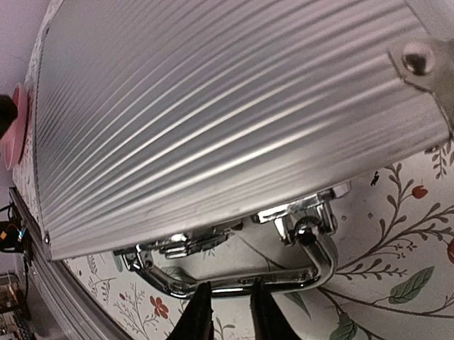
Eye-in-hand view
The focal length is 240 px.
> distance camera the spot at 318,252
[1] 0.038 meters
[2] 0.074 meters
2
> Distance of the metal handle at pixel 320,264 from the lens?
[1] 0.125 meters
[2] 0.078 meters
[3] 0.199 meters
2
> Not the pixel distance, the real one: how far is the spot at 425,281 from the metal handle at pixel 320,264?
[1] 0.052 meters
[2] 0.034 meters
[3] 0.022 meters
1
